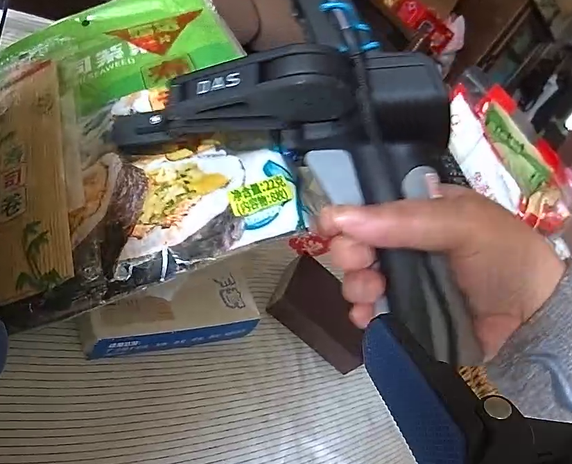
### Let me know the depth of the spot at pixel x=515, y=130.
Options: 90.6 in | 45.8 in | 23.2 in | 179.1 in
23.2 in

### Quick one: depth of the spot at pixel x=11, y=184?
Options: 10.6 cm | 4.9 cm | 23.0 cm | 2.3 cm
23.0 cm

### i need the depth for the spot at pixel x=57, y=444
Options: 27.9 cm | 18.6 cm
18.6 cm

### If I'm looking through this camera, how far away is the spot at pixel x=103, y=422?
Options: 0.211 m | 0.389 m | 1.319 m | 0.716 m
0.211 m

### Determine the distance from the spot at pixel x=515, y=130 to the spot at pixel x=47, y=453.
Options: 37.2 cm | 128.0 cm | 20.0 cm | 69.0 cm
69.0 cm

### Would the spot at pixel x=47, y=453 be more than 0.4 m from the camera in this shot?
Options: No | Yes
No

